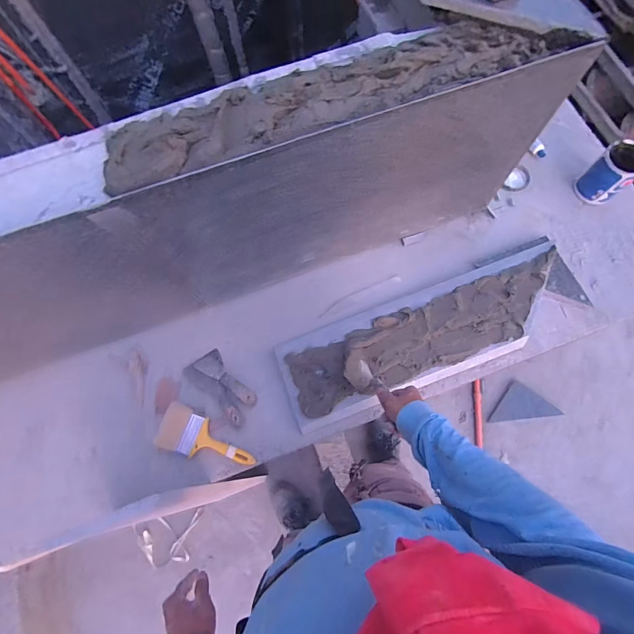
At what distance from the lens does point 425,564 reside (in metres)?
0.205

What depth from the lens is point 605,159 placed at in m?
0.851

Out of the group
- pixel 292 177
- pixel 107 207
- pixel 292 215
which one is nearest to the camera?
pixel 107 207

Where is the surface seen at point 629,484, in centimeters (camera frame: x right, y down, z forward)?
(118.6, 63.7, 127.5)

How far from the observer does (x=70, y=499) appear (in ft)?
2.594

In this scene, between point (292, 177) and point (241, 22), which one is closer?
point (292, 177)

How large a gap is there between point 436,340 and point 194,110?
671mm

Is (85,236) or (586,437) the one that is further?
(586,437)

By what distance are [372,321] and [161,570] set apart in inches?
48.00

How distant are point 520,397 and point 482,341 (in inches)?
27.84

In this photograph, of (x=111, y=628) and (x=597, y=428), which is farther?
(x=597, y=428)

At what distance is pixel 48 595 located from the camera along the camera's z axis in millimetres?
1130

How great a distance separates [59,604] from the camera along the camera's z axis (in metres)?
1.136

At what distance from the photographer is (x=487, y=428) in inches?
52.00

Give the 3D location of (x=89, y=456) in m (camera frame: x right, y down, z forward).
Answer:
(-0.538, 0.329, 0.793)

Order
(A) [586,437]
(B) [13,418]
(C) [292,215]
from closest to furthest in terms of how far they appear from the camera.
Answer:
(C) [292,215]
(B) [13,418]
(A) [586,437]

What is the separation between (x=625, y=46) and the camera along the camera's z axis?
1.714 m

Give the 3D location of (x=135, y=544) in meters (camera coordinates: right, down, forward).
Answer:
(-0.662, 0.832, 1.228)

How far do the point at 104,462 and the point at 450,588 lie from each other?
2.805 ft

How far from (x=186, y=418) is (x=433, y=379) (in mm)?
583

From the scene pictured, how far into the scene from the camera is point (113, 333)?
84.1 cm

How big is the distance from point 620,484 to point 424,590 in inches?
64.01

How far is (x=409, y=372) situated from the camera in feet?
2.566
